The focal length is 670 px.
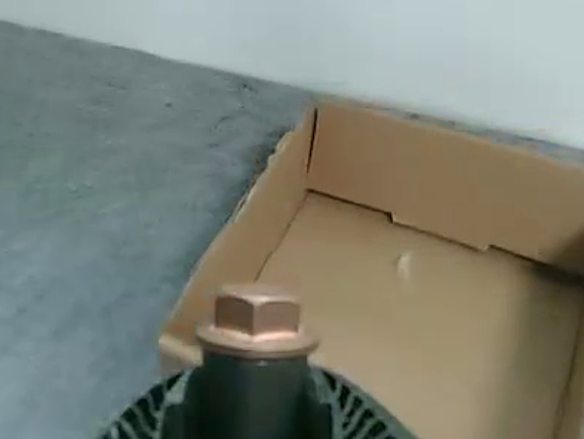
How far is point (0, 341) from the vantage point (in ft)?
1.030

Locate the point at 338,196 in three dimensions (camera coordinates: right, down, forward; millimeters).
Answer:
(25, -12, 358)

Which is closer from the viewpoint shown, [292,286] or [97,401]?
[97,401]

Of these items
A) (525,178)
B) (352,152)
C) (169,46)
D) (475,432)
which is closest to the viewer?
(475,432)

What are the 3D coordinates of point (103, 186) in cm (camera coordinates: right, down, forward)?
(-10.7, -1.9, 38.0)

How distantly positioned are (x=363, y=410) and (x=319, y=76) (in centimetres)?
33.5

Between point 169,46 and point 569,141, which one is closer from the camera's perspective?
point 569,141

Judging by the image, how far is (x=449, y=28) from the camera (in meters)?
0.366

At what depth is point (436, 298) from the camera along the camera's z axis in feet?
1.038

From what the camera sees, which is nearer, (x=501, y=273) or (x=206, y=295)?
(x=206, y=295)

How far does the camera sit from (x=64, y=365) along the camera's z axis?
30.4cm

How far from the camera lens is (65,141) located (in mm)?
406

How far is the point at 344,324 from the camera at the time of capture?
0.310 meters

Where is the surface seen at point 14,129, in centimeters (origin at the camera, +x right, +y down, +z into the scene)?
(-17.0, -5.5, 41.5)

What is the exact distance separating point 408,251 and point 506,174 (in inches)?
2.38

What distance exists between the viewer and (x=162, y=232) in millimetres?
355

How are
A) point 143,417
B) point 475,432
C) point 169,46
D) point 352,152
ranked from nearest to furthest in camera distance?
point 143,417, point 475,432, point 352,152, point 169,46

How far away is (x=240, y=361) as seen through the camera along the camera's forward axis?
108 millimetres

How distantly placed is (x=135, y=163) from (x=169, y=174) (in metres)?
0.023

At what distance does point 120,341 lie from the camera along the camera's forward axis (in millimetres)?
311

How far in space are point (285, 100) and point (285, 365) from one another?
330 mm

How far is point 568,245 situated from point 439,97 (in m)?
0.128

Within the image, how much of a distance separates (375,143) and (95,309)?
0.160m
